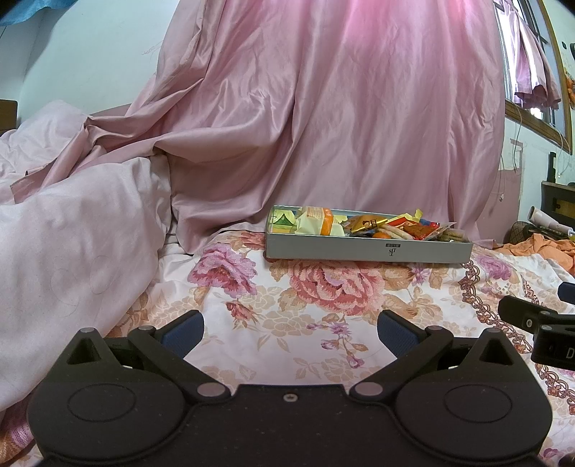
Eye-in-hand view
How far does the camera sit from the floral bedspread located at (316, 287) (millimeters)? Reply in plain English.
Roughly 399 mm from the viewpoint.
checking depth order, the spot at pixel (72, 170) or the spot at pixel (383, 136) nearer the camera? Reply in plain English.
The closer one is the spot at pixel (72, 170).
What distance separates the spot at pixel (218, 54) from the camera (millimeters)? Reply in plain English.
Somewhere near 485 mm.
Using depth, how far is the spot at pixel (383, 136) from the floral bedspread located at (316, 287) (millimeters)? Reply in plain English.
455 mm or so.
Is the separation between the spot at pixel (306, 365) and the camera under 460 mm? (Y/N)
Y
